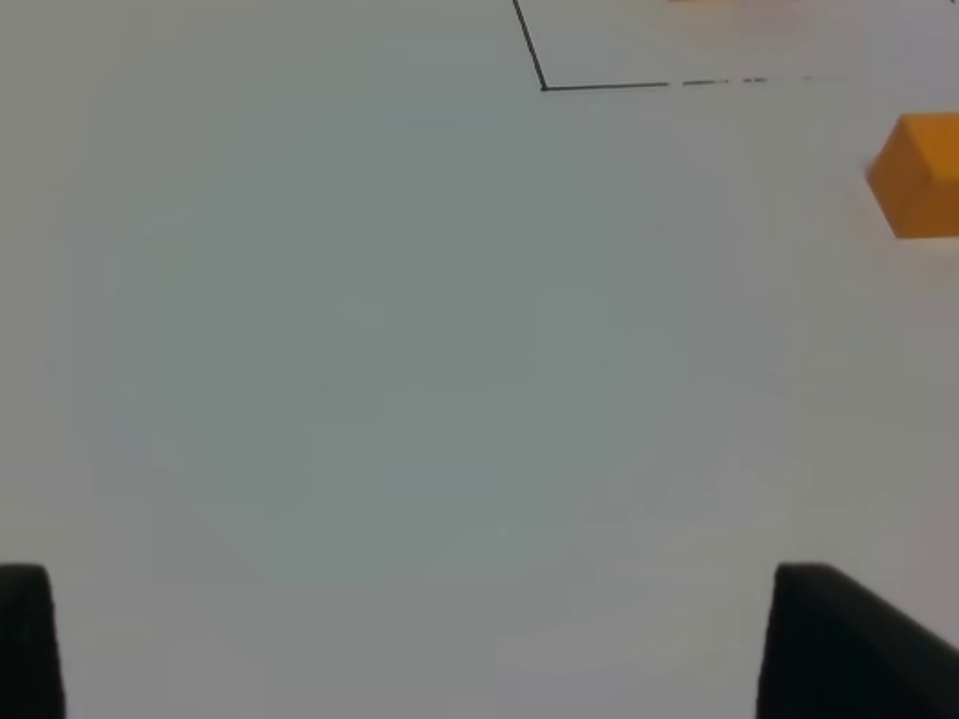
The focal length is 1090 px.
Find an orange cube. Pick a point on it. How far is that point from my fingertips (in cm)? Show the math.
Where the fingertips would meet: at (421, 598), depth ≈ 12.4 cm
Orange cube: at (912, 176), depth ≈ 46.4 cm
Forward = object depth - fingertip depth = 46.4 - 12.4 = 34.0 cm
Right of the fingertips ≈ 21.5 cm
Down from the fingertips ≈ -9.5 cm
Total distance = sqrt(forward^2 + right^2 + down^2) = sqrt(34.0^2 + 21.5^2 + (-9.5)^2) = 41.3 cm
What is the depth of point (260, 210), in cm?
45.4
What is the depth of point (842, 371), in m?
0.421
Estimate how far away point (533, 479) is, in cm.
37.8
